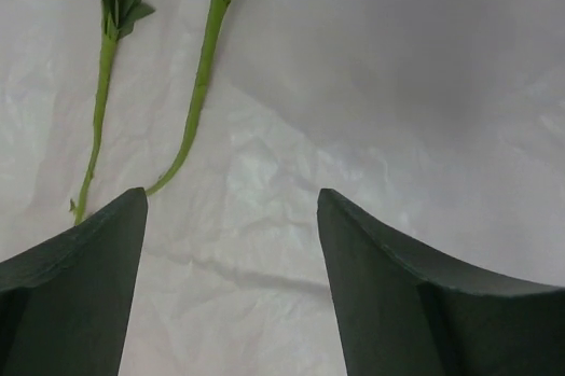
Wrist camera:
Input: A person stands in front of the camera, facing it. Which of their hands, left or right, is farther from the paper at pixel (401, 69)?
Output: right
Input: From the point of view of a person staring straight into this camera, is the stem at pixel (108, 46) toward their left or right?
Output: right
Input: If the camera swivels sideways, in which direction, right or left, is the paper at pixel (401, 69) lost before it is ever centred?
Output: left
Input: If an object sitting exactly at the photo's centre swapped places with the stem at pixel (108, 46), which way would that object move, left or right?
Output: left
